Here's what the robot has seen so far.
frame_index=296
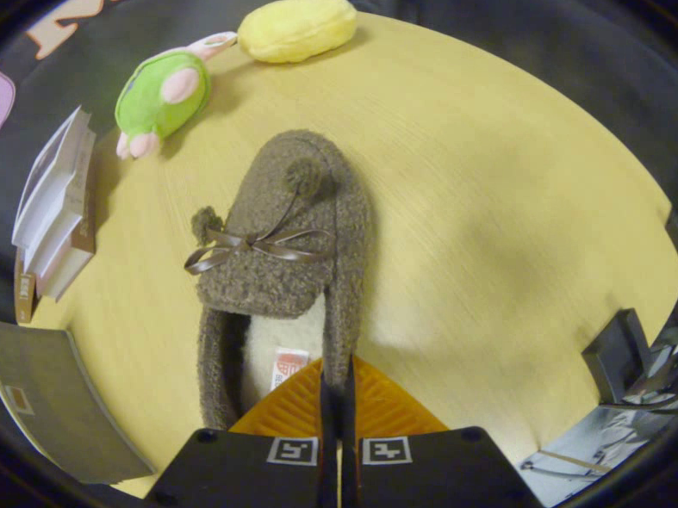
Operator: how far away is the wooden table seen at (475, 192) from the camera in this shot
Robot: I'd estimate 19.7cm.
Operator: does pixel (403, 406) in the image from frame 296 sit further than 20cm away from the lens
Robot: nope
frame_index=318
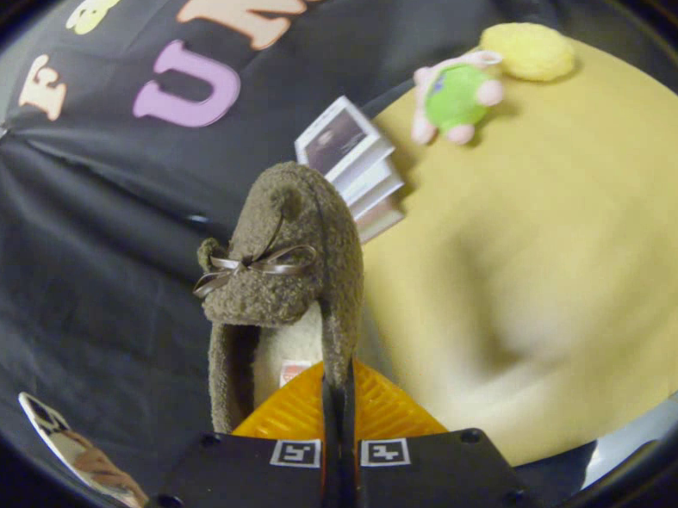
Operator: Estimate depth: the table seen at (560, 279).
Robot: The table seen at (560, 279) sits about 24.6cm away.
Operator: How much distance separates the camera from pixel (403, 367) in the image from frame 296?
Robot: The depth is 16.9cm.
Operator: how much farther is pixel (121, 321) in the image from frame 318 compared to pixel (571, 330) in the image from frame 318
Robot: It's 43.8cm farther away.
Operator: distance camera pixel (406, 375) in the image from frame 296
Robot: The depth is 16.7cm.
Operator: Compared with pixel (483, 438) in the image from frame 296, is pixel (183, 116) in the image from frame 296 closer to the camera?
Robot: nope
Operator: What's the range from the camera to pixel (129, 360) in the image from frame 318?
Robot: I'd estimate 60.3cm.
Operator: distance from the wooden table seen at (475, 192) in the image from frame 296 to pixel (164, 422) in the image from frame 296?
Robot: Around 36.6cm.
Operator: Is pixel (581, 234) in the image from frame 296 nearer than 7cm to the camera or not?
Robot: nope
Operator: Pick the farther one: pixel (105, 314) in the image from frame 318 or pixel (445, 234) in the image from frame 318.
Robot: Pixel (105, 314) in the image from frame 318 sits farther back.
